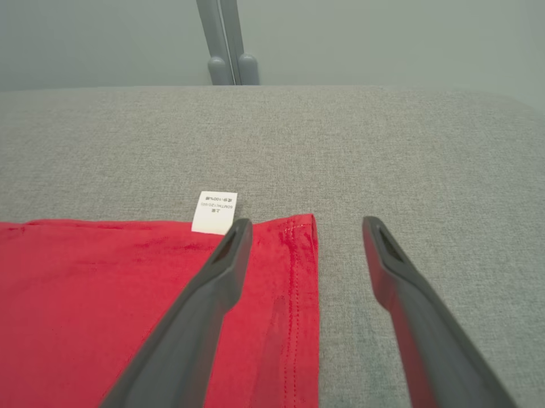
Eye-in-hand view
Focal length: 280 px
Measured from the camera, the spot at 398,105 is 28.0 centimeters away.
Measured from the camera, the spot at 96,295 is 17.6 centimeters away.
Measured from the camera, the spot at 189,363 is 6.3 centimeters away.
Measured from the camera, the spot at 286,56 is 55.5 centimeters away.
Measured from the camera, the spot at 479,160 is 23.2 centimeters away.
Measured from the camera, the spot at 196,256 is 18.8 centimeters away.
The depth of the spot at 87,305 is 17.3 centimeters.
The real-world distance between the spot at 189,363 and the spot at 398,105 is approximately 29.8 centimeters.
